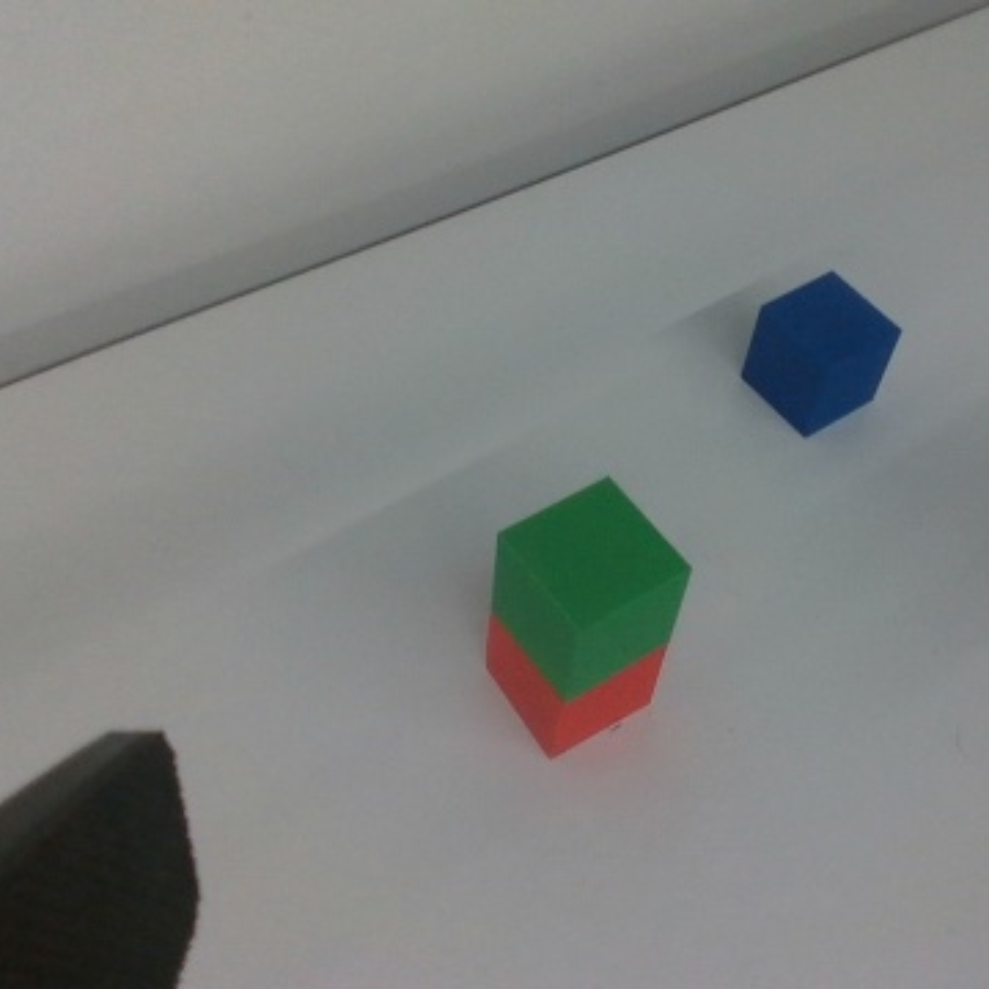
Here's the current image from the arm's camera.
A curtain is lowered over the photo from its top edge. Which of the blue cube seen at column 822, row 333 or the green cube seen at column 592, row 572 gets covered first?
the blue cube
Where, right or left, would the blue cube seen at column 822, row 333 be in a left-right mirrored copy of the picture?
left
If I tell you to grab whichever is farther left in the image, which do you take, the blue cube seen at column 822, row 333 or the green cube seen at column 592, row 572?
the green cube
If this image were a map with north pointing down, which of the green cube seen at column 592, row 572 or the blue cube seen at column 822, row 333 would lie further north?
the green cube
